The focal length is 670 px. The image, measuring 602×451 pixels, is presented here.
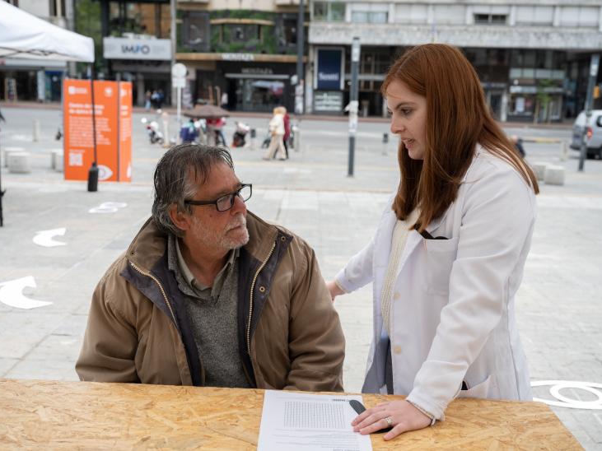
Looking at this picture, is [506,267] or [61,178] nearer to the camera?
[506,267]

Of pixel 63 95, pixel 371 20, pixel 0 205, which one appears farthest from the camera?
pixel 371 20

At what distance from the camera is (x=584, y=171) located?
19.2m

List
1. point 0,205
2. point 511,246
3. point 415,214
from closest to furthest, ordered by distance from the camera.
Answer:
point 511,246 < point 415,214 < point 0,205

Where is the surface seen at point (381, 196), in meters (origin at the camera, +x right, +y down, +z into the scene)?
(1.49, -0.54, 12.45)

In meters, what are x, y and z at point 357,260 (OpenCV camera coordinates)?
(0.24, 0.15, 2.81)

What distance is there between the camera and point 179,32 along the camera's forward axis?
50.1m

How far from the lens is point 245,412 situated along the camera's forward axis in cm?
200

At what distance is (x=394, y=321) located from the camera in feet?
7.51

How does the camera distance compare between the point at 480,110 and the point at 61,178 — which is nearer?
the point at 480,110

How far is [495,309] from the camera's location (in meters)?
2.03

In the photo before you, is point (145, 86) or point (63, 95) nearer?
point (63, 95)

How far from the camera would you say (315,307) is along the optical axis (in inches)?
102

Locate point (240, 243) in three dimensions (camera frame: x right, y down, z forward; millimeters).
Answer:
(-223, 65, 2462)

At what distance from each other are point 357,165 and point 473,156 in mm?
16514

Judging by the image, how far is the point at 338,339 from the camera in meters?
2.67

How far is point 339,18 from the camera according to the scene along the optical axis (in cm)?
4823

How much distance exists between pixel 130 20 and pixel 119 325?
5259 centimetres

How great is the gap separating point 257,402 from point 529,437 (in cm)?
80

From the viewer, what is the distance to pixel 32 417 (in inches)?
76.6

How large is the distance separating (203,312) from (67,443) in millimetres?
766

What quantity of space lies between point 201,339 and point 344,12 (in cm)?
4831

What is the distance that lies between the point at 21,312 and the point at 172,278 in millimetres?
3554
